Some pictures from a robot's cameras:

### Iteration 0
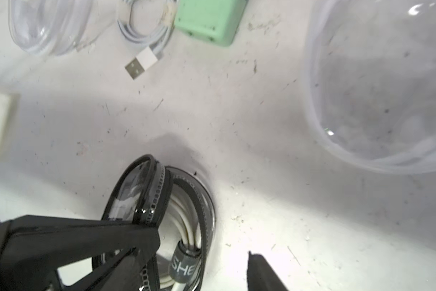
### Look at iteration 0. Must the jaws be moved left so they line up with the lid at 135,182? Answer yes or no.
yes


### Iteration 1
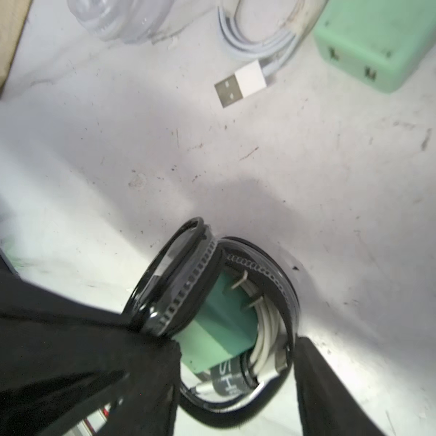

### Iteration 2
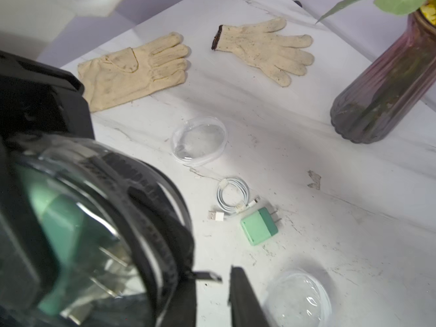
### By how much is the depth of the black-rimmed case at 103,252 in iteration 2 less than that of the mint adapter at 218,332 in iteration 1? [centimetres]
3.9 cm


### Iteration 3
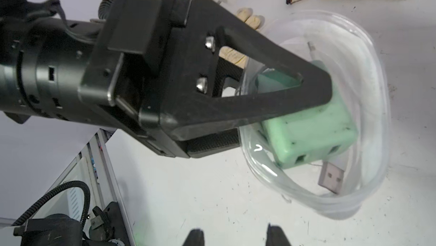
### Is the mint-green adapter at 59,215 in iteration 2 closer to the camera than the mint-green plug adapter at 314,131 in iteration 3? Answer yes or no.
yes

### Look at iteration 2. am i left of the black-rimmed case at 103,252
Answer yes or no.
no

